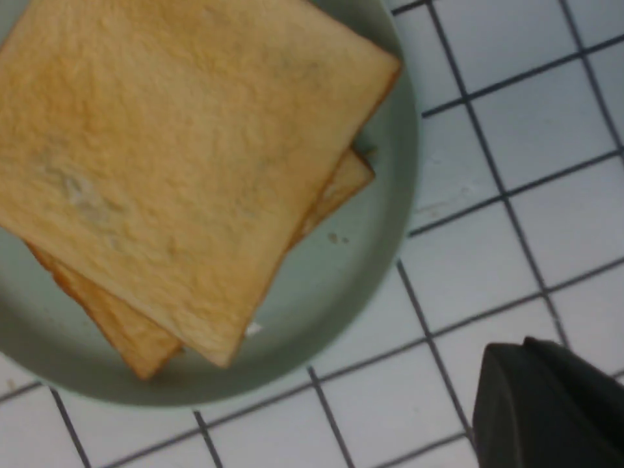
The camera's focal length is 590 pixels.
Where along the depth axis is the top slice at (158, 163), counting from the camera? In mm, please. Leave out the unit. 217
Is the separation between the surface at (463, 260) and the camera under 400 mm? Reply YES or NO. YES
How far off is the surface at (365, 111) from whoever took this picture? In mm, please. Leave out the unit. 221
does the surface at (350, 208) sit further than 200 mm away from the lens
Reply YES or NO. YES
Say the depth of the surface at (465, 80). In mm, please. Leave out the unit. 240
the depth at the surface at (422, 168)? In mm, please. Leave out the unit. 238
